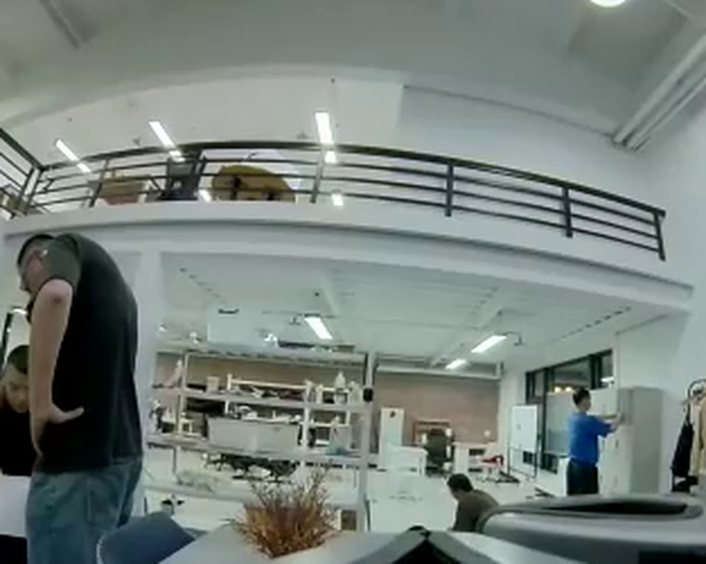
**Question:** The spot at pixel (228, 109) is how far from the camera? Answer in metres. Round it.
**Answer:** That's 4.82 m.

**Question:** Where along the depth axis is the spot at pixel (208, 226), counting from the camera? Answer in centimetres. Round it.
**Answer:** 314 cm from the camera.

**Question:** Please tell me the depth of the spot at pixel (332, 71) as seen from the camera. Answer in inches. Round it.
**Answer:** Around 157 in.

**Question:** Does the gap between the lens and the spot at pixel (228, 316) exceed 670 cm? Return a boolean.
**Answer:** false

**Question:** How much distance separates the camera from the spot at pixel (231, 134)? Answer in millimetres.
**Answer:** Maybe 5233 mm.

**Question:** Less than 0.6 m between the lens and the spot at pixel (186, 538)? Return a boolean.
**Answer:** false

